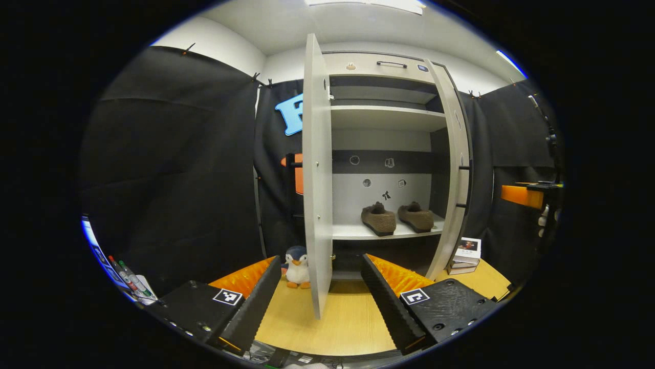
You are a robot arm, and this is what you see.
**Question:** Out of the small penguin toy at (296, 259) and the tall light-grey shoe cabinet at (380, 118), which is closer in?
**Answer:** the tall light-grey shoe cabinet

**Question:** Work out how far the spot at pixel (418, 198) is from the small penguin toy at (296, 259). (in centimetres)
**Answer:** 67.3 cm

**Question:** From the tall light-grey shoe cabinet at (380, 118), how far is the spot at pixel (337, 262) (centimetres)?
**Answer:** 65.9 cm

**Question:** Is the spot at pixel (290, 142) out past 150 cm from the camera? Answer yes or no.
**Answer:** no

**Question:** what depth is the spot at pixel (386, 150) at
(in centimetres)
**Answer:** 72.4 cm

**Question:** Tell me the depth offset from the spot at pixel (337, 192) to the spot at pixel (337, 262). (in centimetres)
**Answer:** -17.4 cm

